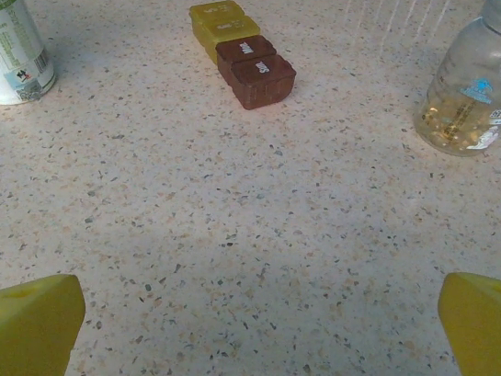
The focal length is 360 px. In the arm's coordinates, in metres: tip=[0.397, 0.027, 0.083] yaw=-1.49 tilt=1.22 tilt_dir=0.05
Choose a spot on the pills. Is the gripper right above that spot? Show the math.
Pills: pixel (240, 49)
Where the gripper would land: (247, 366)
Offset right in the image ~ -0.009 m
Offset up in the image ~ 0.197 m
Image right, in the arm's axes = (cos(yaw), sin(yaw)) = (cos(-1.49), sin(-1.49)) = (0.081, -0.997)
Image up, in the arm's axes = (-sin(yaw), cos(yaw)) = (0.997, 0.081)
Move = offset right * image right + offset up * image up = -0.009 * (0.081, -0.997) + 0.197 * (0.997, 0.081) = (0.196, 0.025) m
Goal = tip + move = (0.397, 0.027) + (0.196, 0.025) = (0.593, 0.052) m
Distance to move = sqrt(0.196**2 + 0.025**2) = 0.198 m
Lined up (within 0.02 m)? 0.198 >= 0.02, so no
